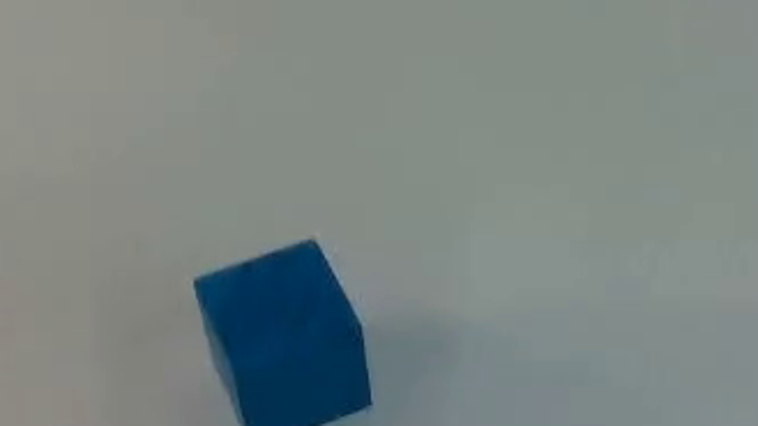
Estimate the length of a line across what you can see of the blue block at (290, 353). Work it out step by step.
Actual span ≈ 6.6 cm
Opposite edges: (254, 258), (318, 424)
Apparent span = √((318 − 254)² + (424 − 258)²) = 178 px
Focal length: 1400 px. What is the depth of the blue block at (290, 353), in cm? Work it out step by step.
Depth = focal length × actual span / apparent span = 1400 × 6.6 / 178 = 51.9 cm
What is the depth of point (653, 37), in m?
0.69
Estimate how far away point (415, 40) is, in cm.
70.0
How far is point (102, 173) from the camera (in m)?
0.64
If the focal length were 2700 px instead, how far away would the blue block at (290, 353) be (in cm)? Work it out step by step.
Depth = focal length × actual span / apparent span = 2700 × 6.6 / 178 = 100.1 cm
